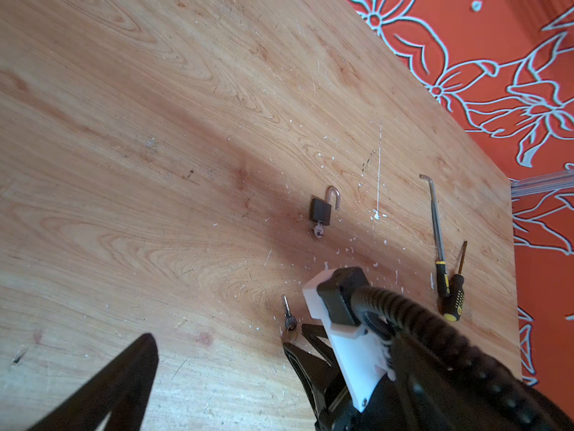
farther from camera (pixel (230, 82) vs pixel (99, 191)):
Pixel (230, 82)
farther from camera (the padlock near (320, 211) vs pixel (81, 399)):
The padlock near (320, 211)
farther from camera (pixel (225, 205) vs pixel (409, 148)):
Pixel (409, 148)
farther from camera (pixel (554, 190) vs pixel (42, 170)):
Pixel (554, 190)
